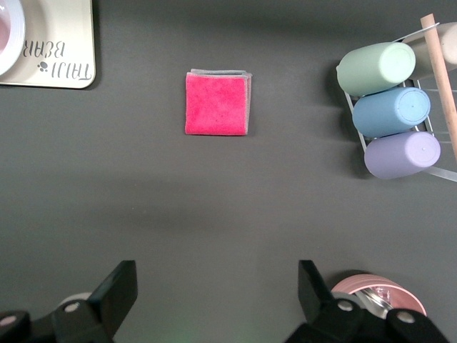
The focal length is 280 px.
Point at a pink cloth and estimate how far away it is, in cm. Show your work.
Location: (218, 94)
Edges: (186, 101), (249, 103)
Apparent size = sqrt((249 - 186)^2 + (103 - 101)^2) = 63 px
Actual size: about 11.8 cm
Depth = focal length * actual size / apparent size = 280 * 11.8 / 63 = 52.4 cm
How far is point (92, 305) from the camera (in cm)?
11.4
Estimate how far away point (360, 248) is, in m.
0.59
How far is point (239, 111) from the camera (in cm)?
52.2
